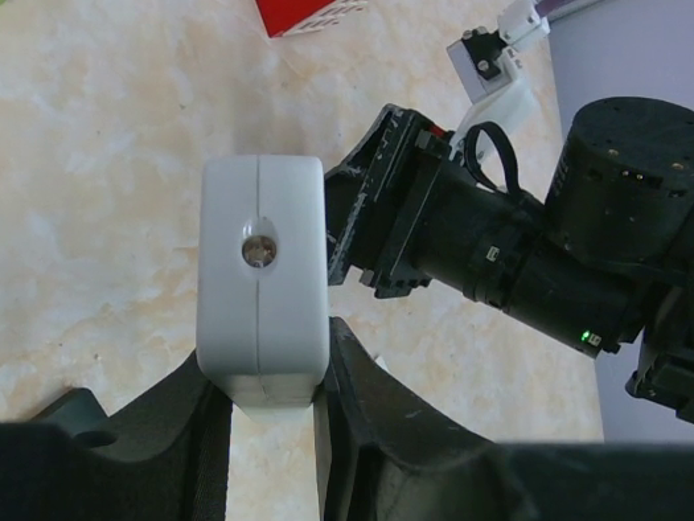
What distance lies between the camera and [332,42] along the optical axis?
1.580 feet

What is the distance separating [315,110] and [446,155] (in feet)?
0.598

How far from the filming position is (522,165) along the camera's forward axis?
737mm

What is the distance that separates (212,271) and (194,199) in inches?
10.90

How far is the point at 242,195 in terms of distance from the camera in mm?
92

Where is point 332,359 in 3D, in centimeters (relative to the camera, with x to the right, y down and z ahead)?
(-0.3, 2.1, 12.3)

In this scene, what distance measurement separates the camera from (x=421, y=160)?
0.303 metres

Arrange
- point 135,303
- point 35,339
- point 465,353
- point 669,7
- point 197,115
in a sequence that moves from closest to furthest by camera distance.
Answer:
point 35,339, point 135,303, point 197,115, point 465,353, point 669,7

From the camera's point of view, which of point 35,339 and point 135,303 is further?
point 135,303

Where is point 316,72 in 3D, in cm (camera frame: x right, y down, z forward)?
(-2.5, -15.2, 46.0)

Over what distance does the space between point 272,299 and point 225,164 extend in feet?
0.077

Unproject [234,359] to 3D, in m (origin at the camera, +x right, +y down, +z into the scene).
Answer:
(-0.018, 0.015, 0.087)

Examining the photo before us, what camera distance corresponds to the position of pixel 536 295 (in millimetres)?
283

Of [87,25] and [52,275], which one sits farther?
[87,25]

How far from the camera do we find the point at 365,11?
524 millimetres

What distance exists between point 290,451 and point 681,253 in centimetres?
25.8

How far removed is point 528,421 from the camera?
2.127ft

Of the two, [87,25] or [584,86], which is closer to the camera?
[87,25]

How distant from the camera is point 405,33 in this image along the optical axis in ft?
1.879

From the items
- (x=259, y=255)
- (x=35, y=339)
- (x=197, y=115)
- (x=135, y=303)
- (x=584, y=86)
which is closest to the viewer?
(x=259, y=255)

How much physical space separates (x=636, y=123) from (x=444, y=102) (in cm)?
38.9

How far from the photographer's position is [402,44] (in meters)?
0.564

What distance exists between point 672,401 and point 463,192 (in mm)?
131
